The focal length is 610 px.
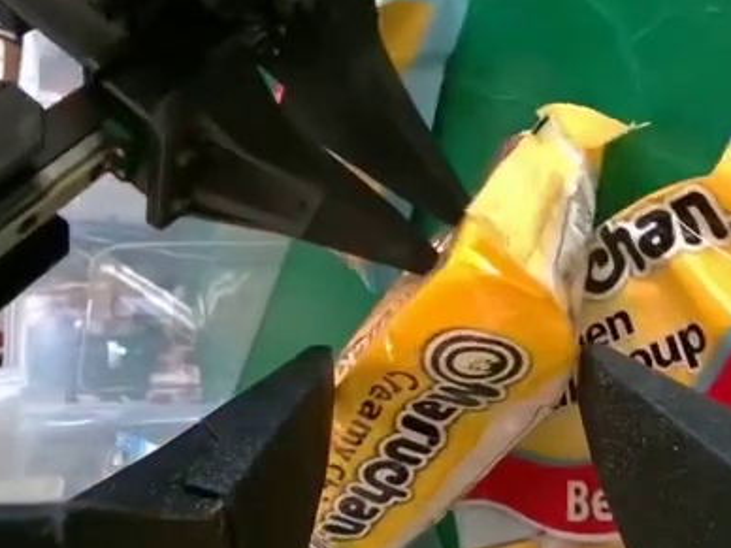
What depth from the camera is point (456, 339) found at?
11.4 centimetres

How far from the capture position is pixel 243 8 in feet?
0.553

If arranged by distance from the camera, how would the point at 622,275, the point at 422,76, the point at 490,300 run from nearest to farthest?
the point at 490,300
the point at 622,275
the point at 422,76

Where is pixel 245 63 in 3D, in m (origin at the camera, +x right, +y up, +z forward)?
(-0.030, 0.053, 0.158)

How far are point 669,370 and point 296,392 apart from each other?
0.088 meters

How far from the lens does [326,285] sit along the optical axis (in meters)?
0.375

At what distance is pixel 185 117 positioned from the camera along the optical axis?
0.151 metres

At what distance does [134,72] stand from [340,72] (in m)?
0.062

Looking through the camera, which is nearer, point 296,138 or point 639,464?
point 639,464

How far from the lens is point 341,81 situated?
18.9 centimetres

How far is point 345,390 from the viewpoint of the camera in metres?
0.124

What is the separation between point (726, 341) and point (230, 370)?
1.432 feet

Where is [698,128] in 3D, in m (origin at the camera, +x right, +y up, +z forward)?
(0.090, 0.039, 0.159)

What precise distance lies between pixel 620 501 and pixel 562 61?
16.3cm

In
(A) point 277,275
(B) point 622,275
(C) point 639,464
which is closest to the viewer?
(C) point 639,464

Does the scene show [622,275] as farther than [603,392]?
Yes

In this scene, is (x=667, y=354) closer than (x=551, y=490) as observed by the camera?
Yes

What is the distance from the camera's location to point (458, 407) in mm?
120

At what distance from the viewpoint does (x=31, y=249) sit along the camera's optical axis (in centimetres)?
14.3

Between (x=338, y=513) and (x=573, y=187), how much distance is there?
0.088 meters

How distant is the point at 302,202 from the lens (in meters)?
0.172

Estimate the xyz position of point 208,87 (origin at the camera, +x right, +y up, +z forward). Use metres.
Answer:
(-0.037, 0.045, 0.151)

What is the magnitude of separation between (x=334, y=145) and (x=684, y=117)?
4.16 inches
